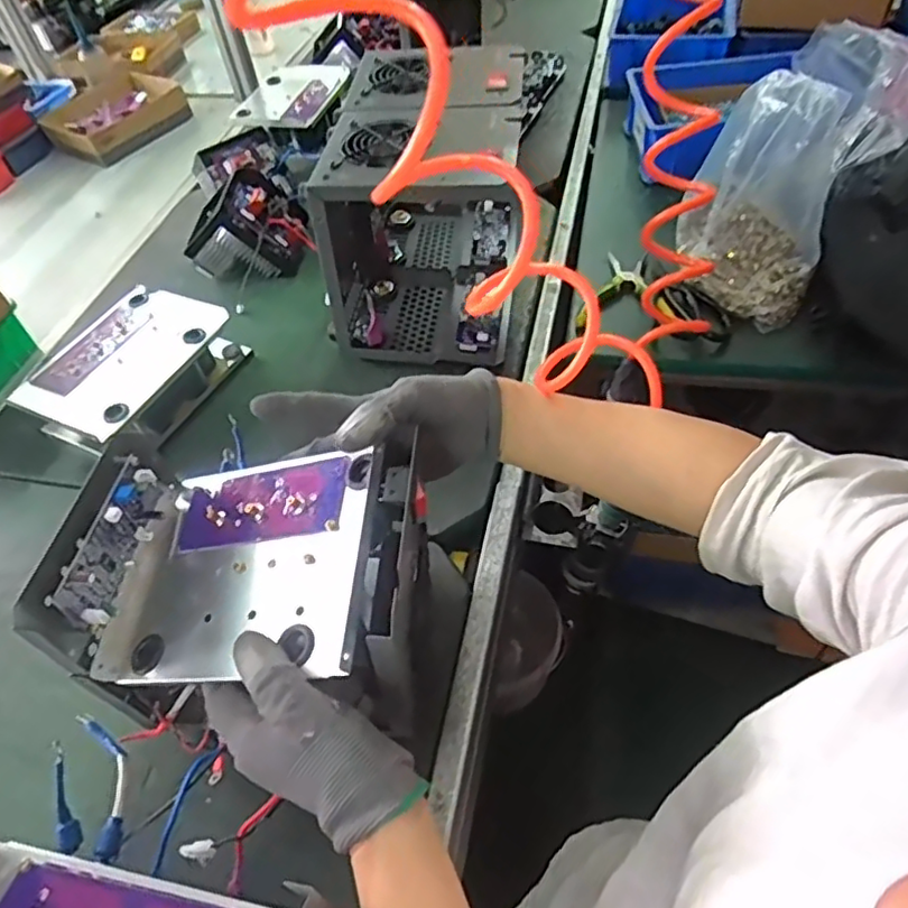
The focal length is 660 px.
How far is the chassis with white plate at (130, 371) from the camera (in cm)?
73.7
